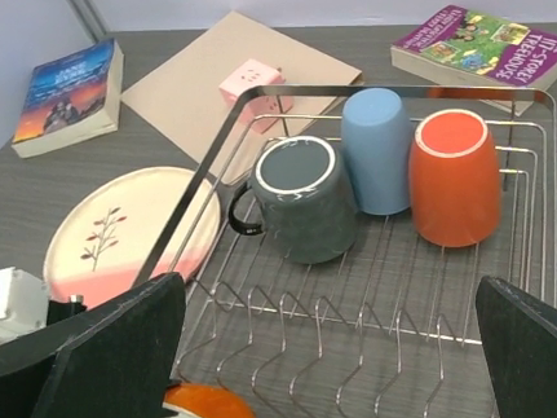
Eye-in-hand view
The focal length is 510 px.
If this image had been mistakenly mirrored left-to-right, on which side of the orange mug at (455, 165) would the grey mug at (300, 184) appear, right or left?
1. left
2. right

2

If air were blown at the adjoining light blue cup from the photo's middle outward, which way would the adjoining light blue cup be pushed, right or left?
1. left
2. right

2

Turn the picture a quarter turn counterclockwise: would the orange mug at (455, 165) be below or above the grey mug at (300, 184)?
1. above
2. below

1

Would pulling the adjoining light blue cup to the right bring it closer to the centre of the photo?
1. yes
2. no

2

